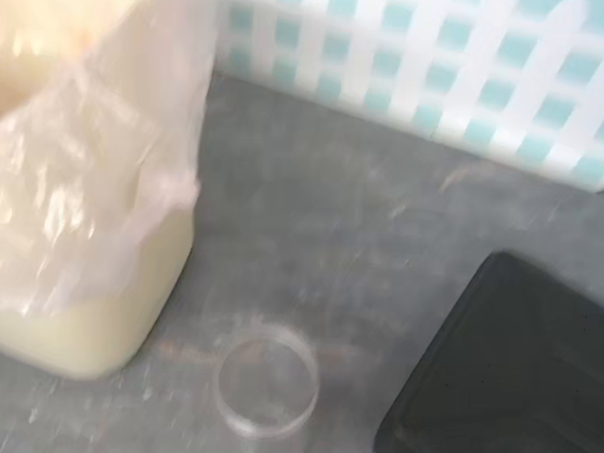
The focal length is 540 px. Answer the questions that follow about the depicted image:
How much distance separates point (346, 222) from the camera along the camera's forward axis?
542 millimetres

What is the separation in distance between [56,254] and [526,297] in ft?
1.124

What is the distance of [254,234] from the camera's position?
52.3 cm

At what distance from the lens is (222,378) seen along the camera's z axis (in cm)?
31.7

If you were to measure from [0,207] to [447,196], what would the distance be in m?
0.451

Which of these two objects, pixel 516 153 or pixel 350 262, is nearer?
pixel 350 262

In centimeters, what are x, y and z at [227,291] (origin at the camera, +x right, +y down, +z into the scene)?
(-7.0, 5.6, 48.2)

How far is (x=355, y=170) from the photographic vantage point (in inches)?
22.93

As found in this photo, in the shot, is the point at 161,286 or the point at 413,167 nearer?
the point at 161,286

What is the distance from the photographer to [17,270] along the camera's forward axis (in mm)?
223

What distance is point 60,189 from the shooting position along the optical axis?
0.215m

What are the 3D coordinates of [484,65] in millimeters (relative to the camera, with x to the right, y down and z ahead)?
(185, -153, 593)

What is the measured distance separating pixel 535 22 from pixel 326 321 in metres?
0.333

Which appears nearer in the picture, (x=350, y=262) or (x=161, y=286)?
(x=161, y=286)

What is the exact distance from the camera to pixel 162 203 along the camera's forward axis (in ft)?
0.928

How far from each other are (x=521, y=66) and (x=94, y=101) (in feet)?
1.567

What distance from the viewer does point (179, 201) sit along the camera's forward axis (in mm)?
294

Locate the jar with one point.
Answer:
[266,382]
